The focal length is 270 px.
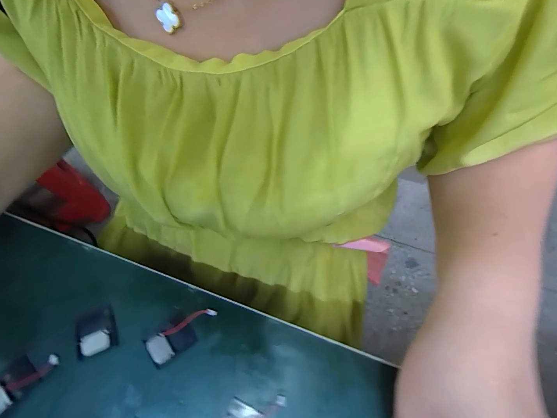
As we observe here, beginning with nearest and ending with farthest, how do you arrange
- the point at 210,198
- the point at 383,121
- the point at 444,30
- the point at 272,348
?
the point at 444,30, the point at 383,121, the point at 210,198, the point at 272,348

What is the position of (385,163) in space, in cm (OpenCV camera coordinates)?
(6.2, -2.7, 16.1)

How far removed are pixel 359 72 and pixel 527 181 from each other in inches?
6.66

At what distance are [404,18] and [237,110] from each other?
3.20 inches

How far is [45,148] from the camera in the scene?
275 mm

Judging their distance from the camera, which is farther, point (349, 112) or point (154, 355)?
point (154, 355)

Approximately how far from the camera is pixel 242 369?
0.613ft

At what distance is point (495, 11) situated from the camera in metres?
0.104

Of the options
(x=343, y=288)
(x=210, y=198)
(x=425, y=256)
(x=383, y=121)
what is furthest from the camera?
(x=425, y=256)

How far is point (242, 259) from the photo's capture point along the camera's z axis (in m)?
0.285

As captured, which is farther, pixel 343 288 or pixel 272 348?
pixel 343 288

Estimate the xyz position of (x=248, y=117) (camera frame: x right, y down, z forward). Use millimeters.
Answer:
(-16, -47, 139)

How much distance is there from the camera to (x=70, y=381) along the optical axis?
0.175 meters

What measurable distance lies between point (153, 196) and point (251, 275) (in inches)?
6.19

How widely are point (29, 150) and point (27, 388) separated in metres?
0.214

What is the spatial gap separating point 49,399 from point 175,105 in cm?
21.0

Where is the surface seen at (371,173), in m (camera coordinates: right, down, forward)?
(0.056, -0.021, 0.165)

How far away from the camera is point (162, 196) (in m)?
0.171

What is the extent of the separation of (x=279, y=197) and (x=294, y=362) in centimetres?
12.2

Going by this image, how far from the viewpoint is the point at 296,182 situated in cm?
15.4

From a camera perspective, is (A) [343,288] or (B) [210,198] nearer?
(B) [210,198]

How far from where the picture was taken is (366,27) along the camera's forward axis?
0.115 m

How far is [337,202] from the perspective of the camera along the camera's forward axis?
0.563ft
